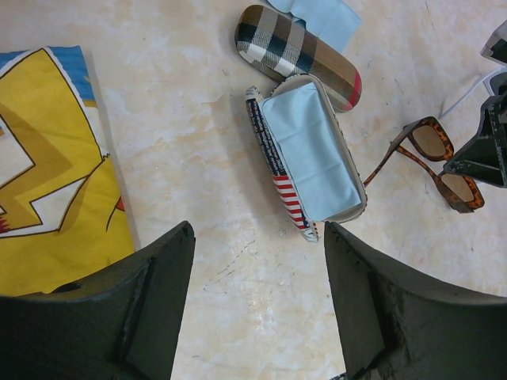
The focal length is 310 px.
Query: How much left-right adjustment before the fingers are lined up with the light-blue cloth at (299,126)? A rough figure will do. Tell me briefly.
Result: 4 cm right, roughly.
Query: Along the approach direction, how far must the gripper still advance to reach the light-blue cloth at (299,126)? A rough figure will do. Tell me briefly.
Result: 18 cm along the approach axis.
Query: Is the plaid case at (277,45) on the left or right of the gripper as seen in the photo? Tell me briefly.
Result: Right, judging by the image.
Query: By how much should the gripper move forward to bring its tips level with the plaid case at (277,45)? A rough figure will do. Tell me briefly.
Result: About 23 cm along the axis.
